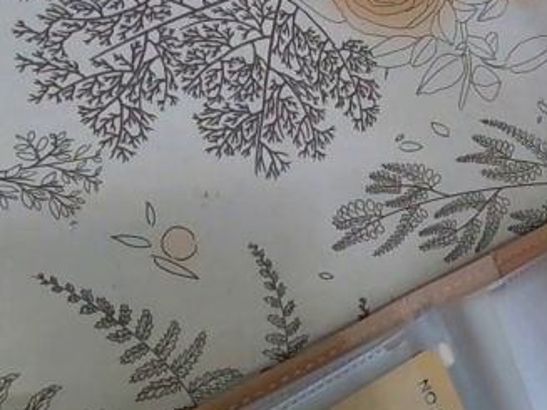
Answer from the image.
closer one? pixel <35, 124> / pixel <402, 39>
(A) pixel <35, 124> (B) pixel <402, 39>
A

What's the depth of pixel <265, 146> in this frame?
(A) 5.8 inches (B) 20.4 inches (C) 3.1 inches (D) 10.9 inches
A

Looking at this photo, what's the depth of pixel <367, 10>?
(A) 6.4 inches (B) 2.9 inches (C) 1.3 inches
A

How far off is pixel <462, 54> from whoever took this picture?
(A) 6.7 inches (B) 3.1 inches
A

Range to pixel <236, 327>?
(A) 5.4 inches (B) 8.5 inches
A

